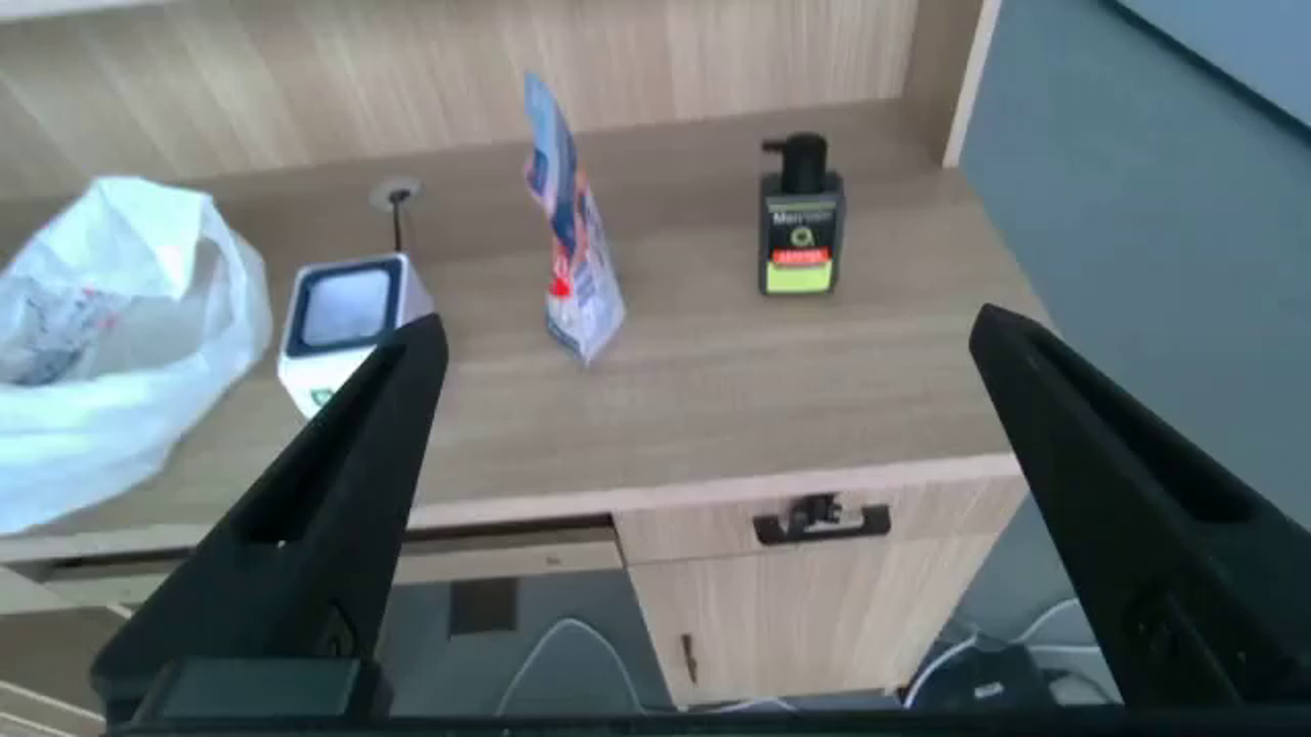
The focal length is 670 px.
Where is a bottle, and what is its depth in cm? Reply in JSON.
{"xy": [801, 222], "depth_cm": 52.2}
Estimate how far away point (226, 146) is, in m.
0.738
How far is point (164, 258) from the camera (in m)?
0.612
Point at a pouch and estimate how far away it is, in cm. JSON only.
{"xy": [576, 236], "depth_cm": 46.9}
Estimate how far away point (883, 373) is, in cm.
52.2
